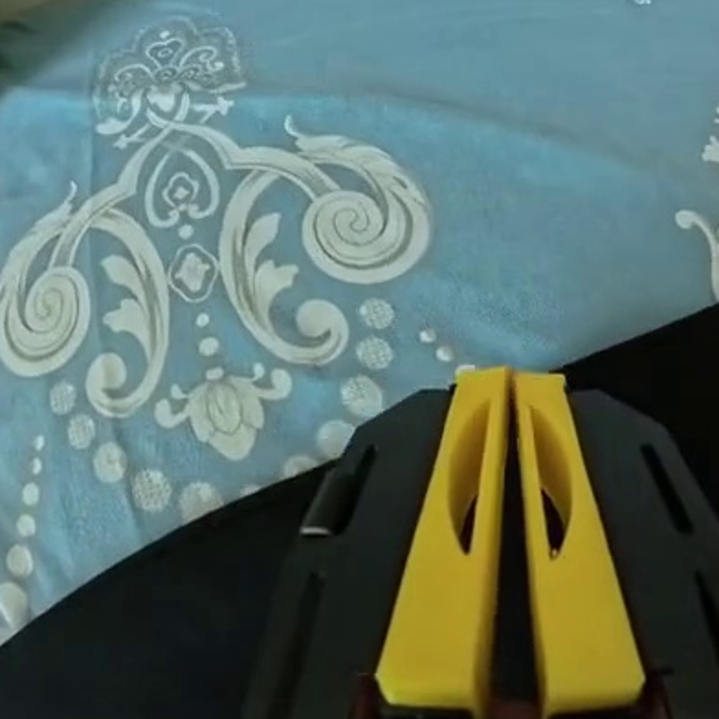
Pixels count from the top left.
Report the depth value at pixel <560, 221>. I need it in mm. Just the number.
Answer:
223
distance from camera to pixel <558, 336>? I need it in mm. Just the number.
Answer:
201
Does the camera see pixel <160, 87> from a shorter distance than pixel <154, 718>? (Y/N)
Answer:
N
